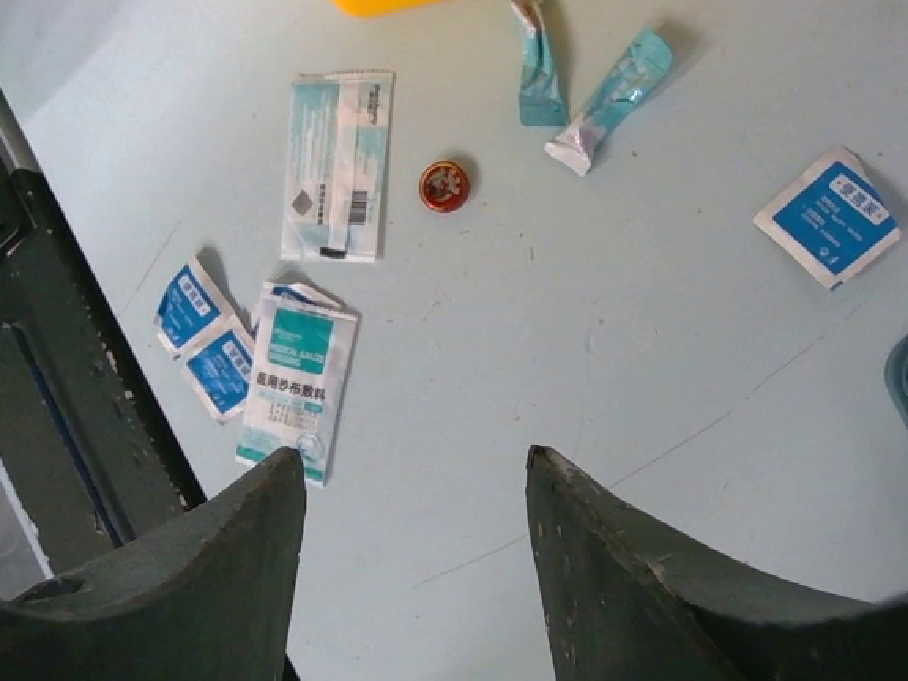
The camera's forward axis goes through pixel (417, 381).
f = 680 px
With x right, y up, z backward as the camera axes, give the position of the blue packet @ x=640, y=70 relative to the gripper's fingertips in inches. (4.2, 6.4, -6.6)
